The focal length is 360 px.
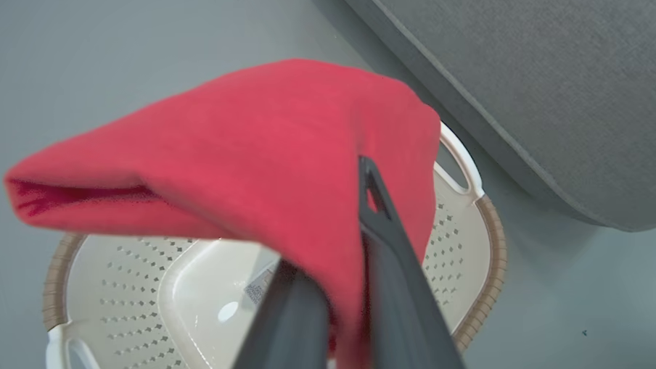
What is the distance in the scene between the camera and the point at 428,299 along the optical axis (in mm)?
66

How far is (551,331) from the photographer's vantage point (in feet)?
1.39

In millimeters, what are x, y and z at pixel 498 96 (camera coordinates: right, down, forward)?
(166, -85, 332)

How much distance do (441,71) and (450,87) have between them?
0.070 feet

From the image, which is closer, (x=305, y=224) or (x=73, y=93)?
(x=305, y=224)

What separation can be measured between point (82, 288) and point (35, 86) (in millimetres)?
347

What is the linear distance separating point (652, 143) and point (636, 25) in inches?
3.59

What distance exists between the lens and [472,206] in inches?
11.70

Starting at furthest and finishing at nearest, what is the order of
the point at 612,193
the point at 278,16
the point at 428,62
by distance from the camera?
the point at 278,16 → the point at 428,62 → the point at 612,193

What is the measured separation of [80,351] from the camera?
22.4cm

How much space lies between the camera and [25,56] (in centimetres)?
45.0

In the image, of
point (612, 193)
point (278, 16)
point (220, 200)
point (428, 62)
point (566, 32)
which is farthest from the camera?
point (278, 16)

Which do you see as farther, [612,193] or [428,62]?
[428,62]

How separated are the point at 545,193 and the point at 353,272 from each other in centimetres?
38.0

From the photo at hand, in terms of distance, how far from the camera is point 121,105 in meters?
0.45

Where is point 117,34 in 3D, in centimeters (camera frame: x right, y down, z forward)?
(-29.3, -20.9, 47.7)

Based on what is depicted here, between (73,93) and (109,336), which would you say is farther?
(73,93)

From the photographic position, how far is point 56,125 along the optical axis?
429 millimetres

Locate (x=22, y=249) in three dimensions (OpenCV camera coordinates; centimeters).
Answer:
(-32.6, 7.0, 38.4)

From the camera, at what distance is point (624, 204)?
0.997ft

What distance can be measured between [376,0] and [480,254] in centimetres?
30.0

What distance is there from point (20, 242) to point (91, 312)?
22.3 centimetres

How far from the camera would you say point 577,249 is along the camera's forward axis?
0.46 m
